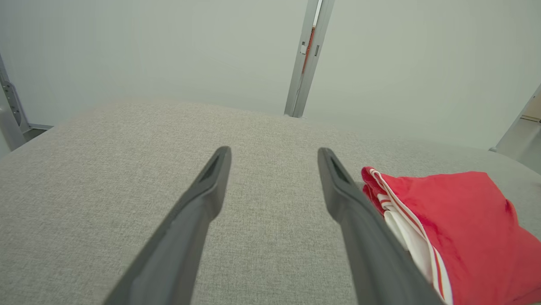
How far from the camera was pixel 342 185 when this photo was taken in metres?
0.08

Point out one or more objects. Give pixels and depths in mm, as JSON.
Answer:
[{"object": "garment", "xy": [455, 226], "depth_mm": 231}]

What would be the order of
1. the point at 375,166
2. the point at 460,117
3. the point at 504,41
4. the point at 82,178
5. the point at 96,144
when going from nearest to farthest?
the point at 82,178 < the point at 96,144 < the point at 375,166 < the point at 504,41 < the point at 460,117

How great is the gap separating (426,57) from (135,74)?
1006mm

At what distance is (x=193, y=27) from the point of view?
64.5 cm

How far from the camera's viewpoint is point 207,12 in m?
0.63

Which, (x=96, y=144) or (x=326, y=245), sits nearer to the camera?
(x=326, y=245)

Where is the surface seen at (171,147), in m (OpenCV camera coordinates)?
(-0.141, -0.007, 0.309)

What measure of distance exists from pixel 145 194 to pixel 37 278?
4.08 inches

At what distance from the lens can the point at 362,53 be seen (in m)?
0.72

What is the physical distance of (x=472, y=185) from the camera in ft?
0.95

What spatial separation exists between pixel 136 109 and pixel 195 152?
7.48 inches

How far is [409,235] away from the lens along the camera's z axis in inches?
8.56

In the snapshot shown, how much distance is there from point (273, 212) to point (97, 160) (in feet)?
0.75

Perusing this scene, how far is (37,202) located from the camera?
0.21 meters

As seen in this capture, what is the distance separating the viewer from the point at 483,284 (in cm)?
19.2

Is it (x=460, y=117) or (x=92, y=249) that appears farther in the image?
(x=460, y=117)

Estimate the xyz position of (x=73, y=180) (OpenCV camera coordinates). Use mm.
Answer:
(-221, 32, 236)
